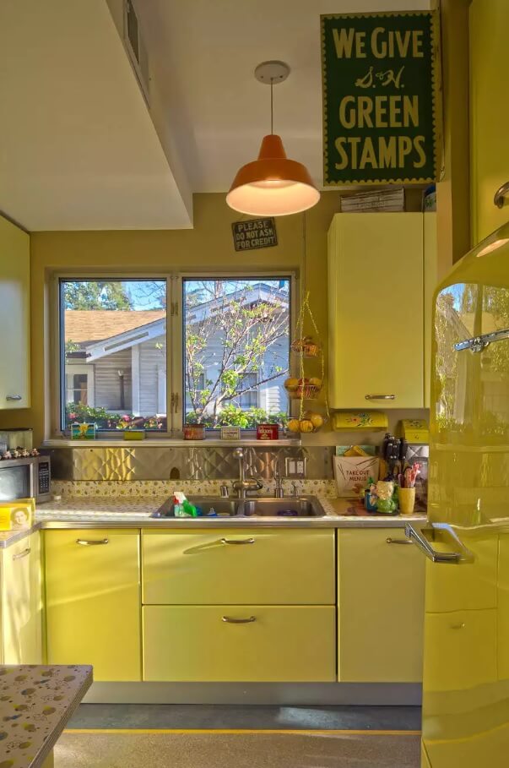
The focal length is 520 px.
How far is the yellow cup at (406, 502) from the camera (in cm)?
253.7
